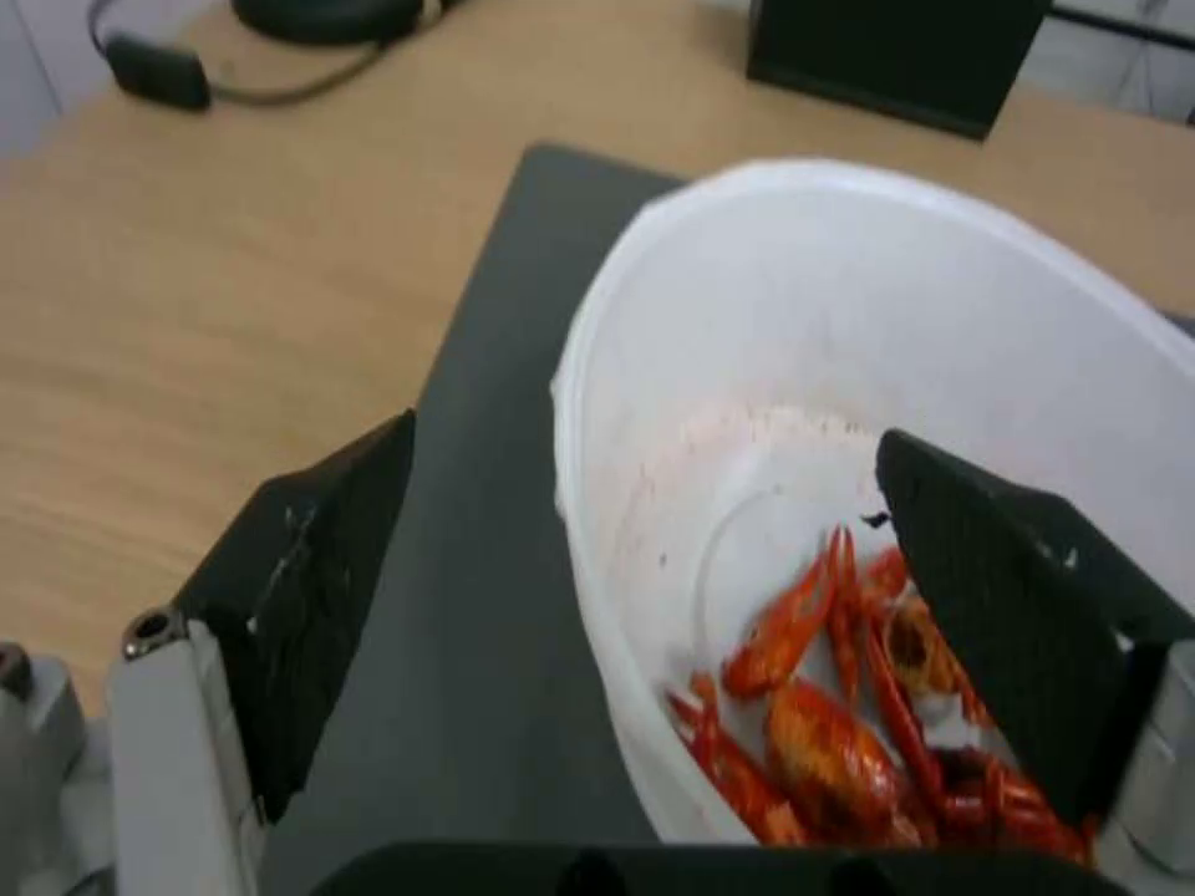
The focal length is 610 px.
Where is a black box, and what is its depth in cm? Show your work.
Position in the image: (935, 64)
Opposite edges: (748, 69), (1018, 69)
Size in the image = 1018 - 748 = 270 px
True size ≈ 20.3 cm
Depth = focal length * true size / size in the image = 610 * 20.3 / 270 = 45.9 cm
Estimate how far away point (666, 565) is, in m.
0.240
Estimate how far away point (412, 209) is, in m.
0.369
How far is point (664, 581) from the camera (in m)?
0.237
